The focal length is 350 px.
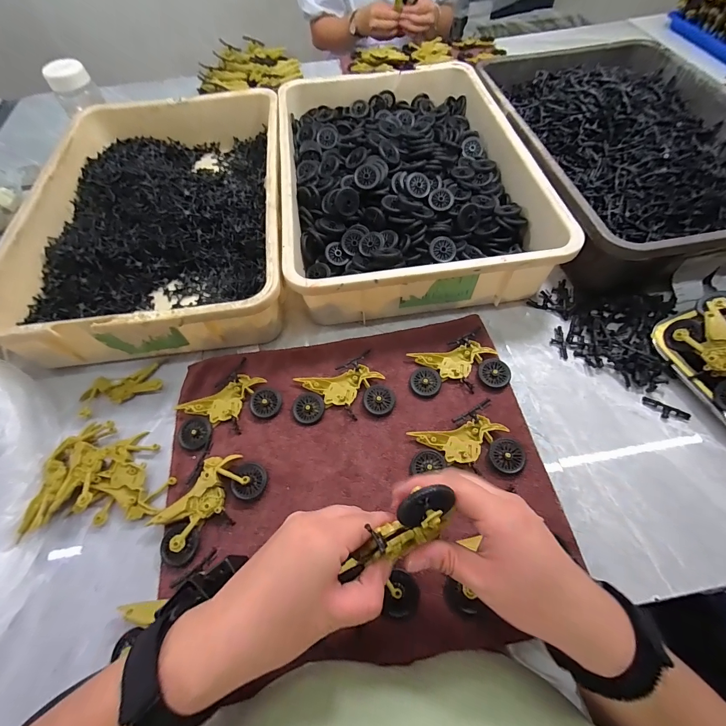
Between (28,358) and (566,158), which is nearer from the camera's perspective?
(28,358)

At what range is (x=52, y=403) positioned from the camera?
0.416m

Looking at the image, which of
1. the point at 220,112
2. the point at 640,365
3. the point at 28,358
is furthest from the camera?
the point at 220,112

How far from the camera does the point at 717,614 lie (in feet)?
2.408

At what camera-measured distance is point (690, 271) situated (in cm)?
46.3

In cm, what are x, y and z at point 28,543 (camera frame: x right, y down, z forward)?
(-34.1, 18.4, 35.3)

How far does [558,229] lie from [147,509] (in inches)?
22.49

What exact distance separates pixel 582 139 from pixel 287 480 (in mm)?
691

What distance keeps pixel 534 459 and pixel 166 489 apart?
15.75 inches

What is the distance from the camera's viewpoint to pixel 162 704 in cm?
17.5

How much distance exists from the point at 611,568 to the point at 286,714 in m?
0.308

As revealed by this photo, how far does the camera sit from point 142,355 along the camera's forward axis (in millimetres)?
455

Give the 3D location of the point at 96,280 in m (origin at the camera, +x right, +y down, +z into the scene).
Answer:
(-0.379, -0.117, 0.492)

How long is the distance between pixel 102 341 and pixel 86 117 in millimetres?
471

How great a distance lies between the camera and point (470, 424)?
0.387 m

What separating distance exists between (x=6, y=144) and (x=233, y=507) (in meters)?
0.999

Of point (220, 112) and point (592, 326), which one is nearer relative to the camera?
point (592, 326)

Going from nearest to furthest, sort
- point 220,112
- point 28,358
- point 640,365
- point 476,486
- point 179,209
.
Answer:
point 476,486 → point 640,365 → point 28,358 → point 179,209 → point 220,112

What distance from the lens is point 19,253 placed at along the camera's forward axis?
1.479 feet

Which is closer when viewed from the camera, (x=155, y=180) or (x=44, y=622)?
(x=44, y=622)

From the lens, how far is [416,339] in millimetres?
456

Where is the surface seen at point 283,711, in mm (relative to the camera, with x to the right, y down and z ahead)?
(-53, 232, 230)

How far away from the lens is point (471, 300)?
469 mm
